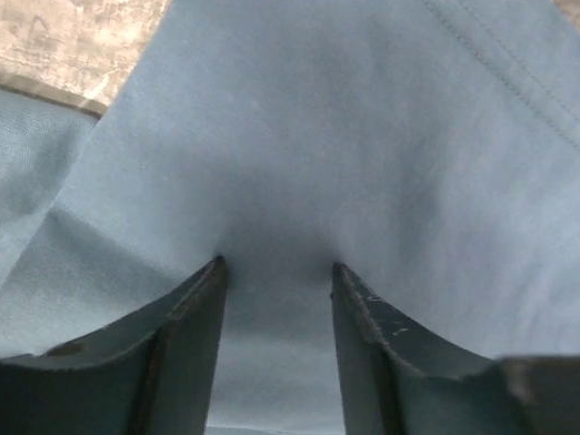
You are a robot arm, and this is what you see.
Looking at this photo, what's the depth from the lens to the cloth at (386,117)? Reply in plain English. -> The cloth at (386,117) lies at roughly 0.136m from the camera.
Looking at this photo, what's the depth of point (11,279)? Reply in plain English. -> Point (11,279) lies at roughly 0.148m from the camera.
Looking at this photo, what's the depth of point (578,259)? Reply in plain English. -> Point (578,259) lies at roughly 0.168m from the camera.
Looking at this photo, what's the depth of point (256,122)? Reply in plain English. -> Point (256,122) lies at roughly 0.133m from the camera.
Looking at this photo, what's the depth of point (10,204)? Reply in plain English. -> Point (10,204) lies at roughly 0.137m from the camera.
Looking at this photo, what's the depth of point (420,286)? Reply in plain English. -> Point (420,286) lies at roughly 0.166m from the camera.
